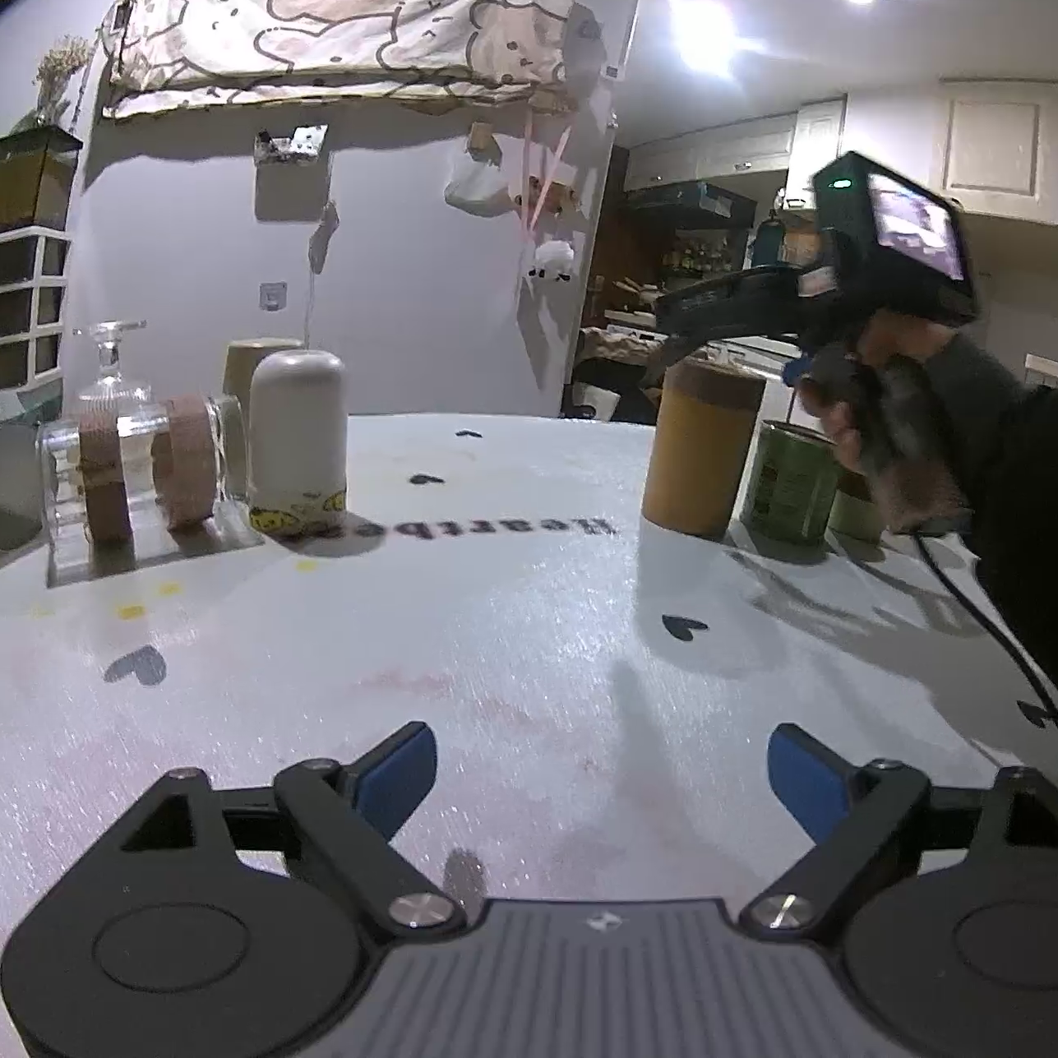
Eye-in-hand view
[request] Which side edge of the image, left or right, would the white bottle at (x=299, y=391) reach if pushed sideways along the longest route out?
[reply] Right
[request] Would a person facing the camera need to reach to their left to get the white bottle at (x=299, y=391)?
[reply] No
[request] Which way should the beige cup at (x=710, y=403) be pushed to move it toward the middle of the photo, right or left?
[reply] Left
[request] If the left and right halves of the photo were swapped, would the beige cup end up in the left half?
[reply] Yes
